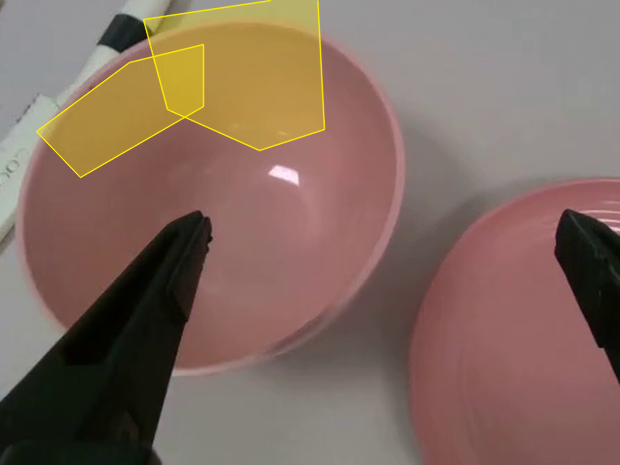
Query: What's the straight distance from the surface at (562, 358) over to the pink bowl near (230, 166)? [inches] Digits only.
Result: 7.3
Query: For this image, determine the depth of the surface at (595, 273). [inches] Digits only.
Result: 3.9
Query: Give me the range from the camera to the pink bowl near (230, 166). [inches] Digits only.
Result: 9.7
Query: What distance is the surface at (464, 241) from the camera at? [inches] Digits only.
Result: 7.7
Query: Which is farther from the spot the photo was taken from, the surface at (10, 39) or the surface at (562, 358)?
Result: surface at (10, 39)
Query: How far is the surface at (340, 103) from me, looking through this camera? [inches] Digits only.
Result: 7.8
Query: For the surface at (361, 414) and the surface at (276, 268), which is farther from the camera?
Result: surface at (276, 268)
